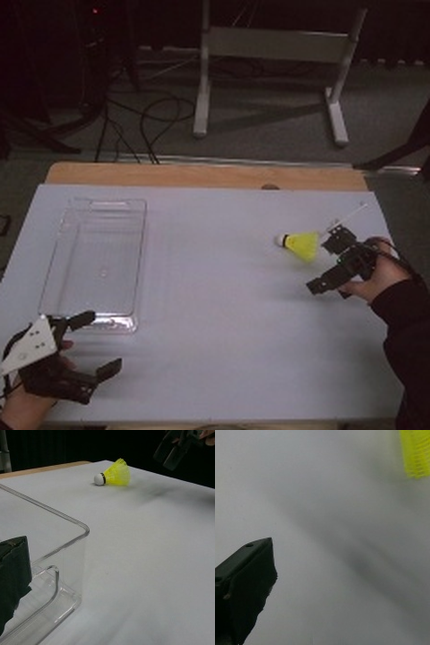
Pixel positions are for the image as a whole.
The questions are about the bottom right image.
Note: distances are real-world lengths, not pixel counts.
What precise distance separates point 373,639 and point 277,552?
0.338ft

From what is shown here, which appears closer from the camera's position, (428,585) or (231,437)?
(428,585)

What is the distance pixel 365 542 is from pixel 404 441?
0.082m

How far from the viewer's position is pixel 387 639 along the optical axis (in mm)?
158

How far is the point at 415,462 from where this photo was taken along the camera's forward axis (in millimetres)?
151

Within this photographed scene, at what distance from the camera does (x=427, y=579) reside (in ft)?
0.505

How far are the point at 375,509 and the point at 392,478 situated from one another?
0.090ft

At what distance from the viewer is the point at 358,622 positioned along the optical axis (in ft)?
0.530

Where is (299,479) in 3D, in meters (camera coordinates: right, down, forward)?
(-0.018, -0.046, 0.169)

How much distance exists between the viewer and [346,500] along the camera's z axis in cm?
16.3

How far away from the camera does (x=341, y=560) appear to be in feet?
0.537

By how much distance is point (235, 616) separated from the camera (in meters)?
0.067

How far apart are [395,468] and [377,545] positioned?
62mm

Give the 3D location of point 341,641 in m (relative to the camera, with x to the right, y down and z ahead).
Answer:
(0.015, 0.082, 0.163)

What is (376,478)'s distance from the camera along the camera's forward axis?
16.0 cm

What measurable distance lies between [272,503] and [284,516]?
0.015 m

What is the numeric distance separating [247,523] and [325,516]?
0.208 feet

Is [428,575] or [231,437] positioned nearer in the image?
[428,575]

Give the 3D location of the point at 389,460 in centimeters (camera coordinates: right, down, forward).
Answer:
(5.2, -6.1, 15.9)

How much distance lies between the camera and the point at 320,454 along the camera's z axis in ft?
0.546
